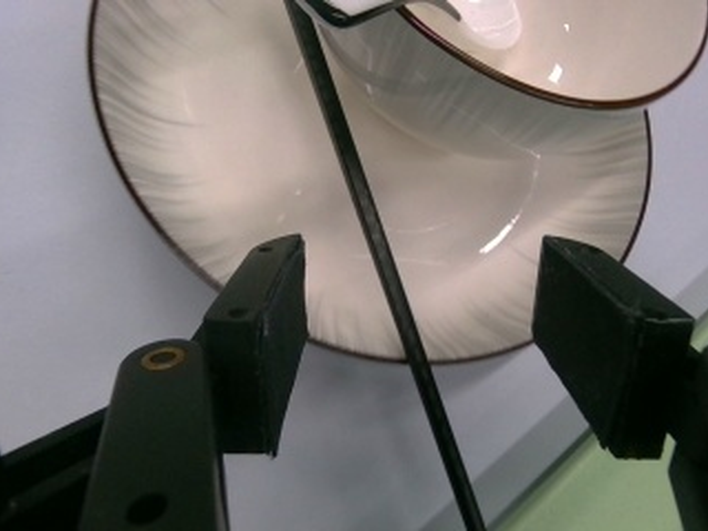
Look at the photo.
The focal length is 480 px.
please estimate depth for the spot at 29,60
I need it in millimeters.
154 mm or so.

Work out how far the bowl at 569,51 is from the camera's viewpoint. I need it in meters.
About 0.158 m.

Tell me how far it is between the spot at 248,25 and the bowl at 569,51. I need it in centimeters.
11.0 cm or so.

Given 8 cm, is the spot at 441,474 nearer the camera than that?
no

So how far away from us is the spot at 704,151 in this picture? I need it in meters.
Depth: 0.217 m.

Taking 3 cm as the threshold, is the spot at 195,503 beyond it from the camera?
yes

